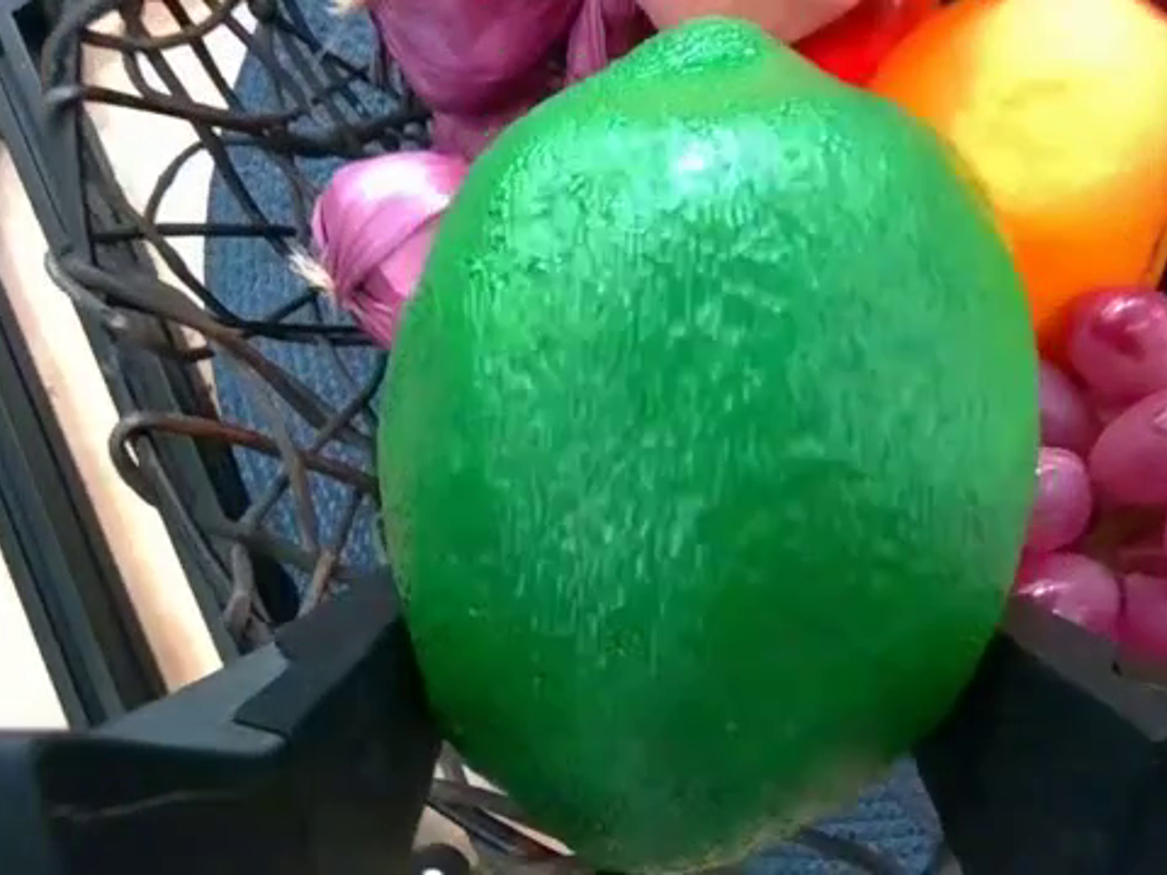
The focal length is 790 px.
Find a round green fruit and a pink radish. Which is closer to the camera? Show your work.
Round green fruit: pixel (716, 438), depth ≈ 6.3 cm
Pink radish: pixel (375, 222), depth ≈ 18.5 cm
Comparison: 6.3 < 18.5
Closer: round green fruit
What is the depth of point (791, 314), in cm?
6.2
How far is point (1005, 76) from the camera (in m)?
0.140
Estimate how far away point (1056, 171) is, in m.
0.138
